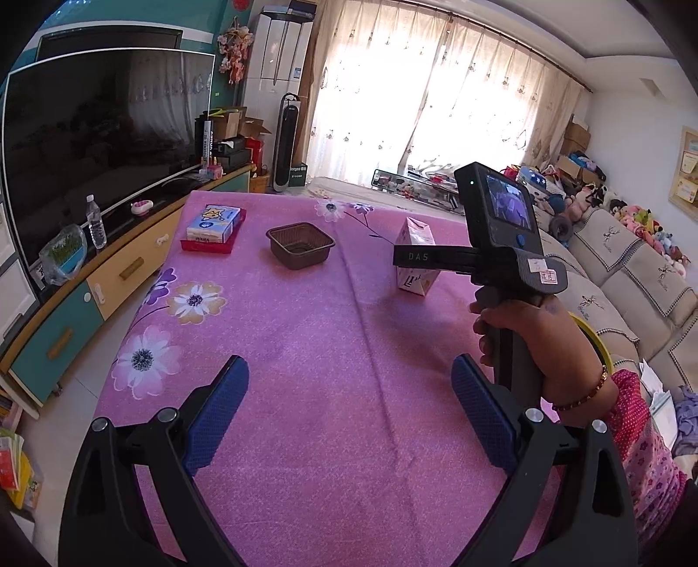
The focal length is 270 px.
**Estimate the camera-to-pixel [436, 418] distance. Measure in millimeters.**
198 millimeters

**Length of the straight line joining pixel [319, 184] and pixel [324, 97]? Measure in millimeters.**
1053 millimeters

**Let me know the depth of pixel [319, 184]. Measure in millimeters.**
2250 millimeters

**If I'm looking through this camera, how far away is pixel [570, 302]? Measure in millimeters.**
1104 millimeters

